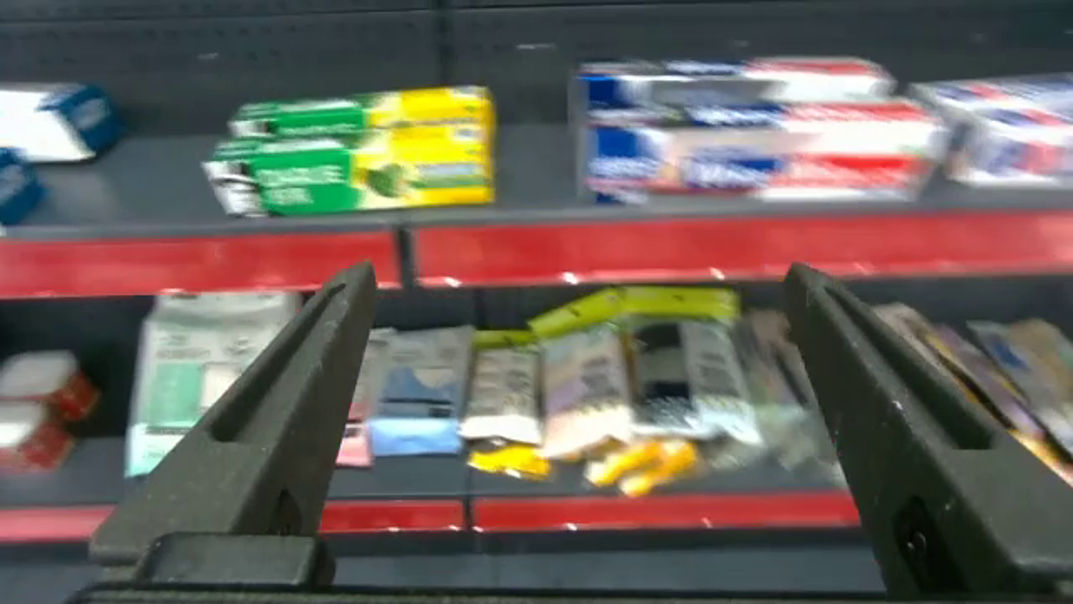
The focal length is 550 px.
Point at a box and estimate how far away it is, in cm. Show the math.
Pixel: (399, 166)
Opposite edges: (211, 179), (490, 162)
Size in pixels = sqrt((490 - 211)^2 + (179 - 162)^2) = 280 px
True size ≈ 18.9 cm
Distance from the camera = focal length * true size / size in pixels = 550 * 18.9 / 280 = 37.1 cm
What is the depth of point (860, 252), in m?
0.379
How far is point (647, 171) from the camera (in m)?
0.369
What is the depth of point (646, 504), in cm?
64.6
